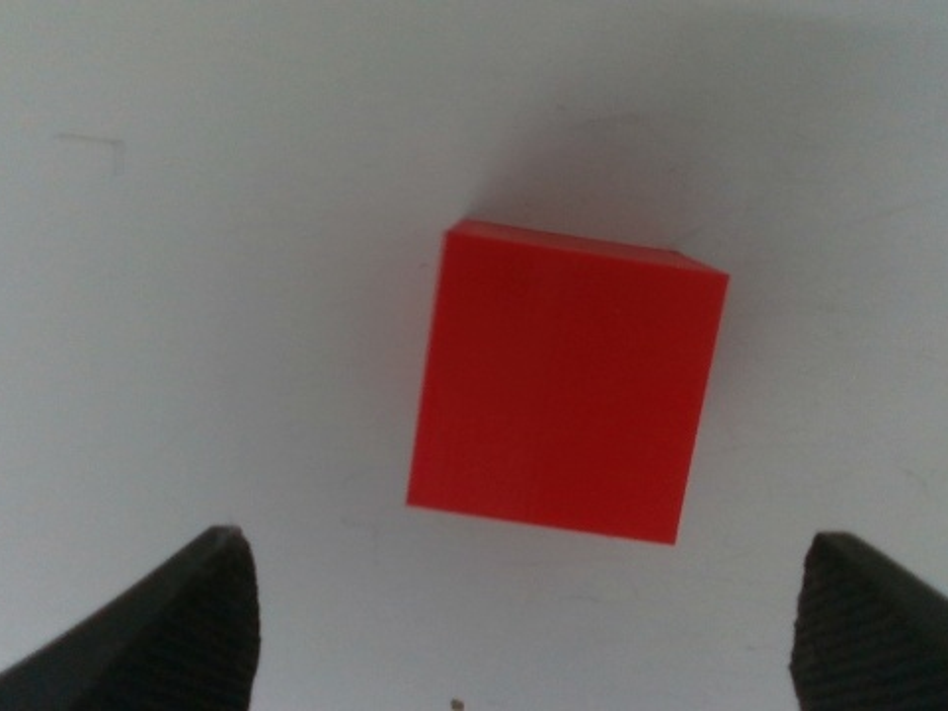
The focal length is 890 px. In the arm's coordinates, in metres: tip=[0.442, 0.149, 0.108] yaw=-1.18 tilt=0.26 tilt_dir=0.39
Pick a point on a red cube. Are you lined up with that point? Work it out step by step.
Red cube: at (573, 322)
Where the gripper would land: (513, 523)
Gap right in the image ≈ 0.010 m
Gap up in the image ≈ 0.035 m
Image right, in the arm's axes = (cos(yaw), sin(yaw)) = (cos(-1.18), sin(-1.18)) = (0.381, -0.925)
Image up, in the arm's axes = (-sin(yaw), cos(yaw)) = (0.925, 0.381)
Move = gap right × image right + gap up × image up = 0.010 × (0.381, -0.925) + 0.035 × (0.925, 0.381) = (0.036, 0.004) m
Goal = tip + move = (0.442, 0.149) + (0.036, 0.004) = (0.478, 0.153) m
Distance to move = √(0.036² + 0.004²) = 0.036 m
Lined up (within 0.02 m)? 0.036 ≥ 0.02, so no
